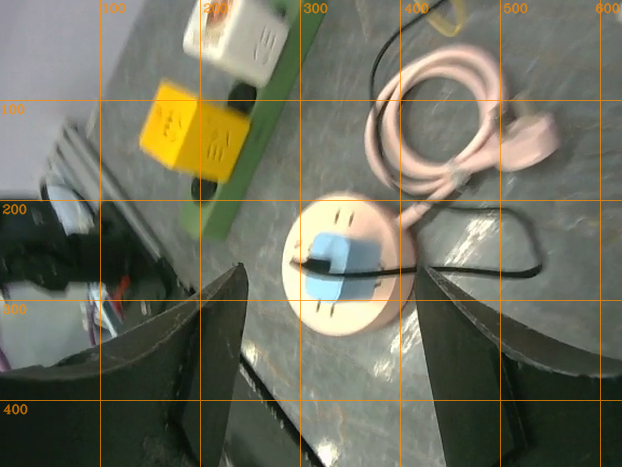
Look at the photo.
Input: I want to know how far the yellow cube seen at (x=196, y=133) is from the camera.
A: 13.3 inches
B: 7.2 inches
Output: A
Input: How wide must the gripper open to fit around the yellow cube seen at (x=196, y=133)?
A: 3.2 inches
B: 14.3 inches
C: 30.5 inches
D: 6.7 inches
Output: A
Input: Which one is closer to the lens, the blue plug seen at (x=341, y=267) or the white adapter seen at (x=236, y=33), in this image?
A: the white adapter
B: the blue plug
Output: B
